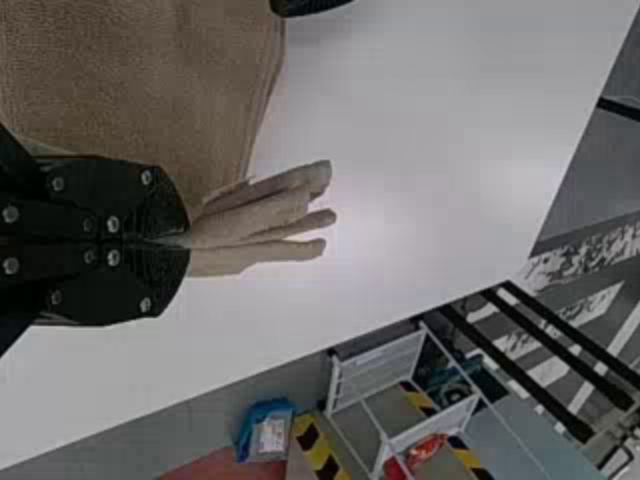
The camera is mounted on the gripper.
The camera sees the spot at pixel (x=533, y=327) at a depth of 2.182 m.
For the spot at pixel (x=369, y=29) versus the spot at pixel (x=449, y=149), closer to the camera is the spot at pixel (x=369, y=29).
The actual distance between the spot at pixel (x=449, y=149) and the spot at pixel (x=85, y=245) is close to 0.419 m.
